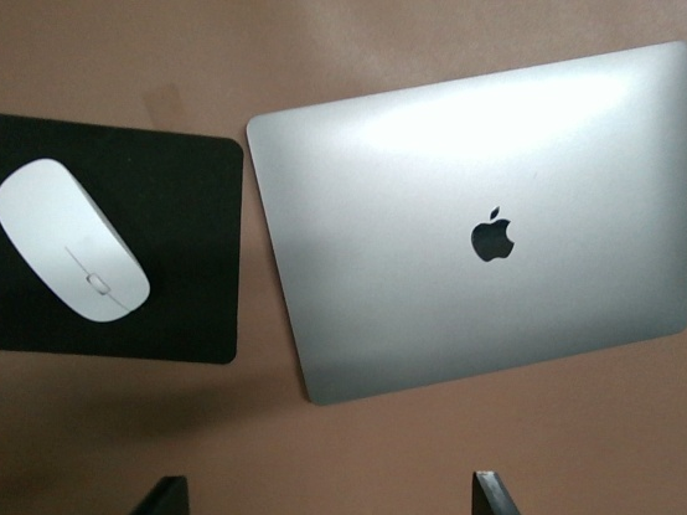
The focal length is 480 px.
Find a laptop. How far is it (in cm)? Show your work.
Location: (485, 223)
Endpoints: (466, 80), (517, 365)
Size in pixels = sqrt((517 - 466)^2 + (365 - 80)^2) = 290 px
True size ≈ 21.0 cm
Distance from the camera = focal length * true size / size in pixels = 480 * 21.0 / 290 = 34.8 cm
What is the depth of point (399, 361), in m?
0.362
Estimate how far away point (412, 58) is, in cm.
31.5
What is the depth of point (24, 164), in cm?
31.1
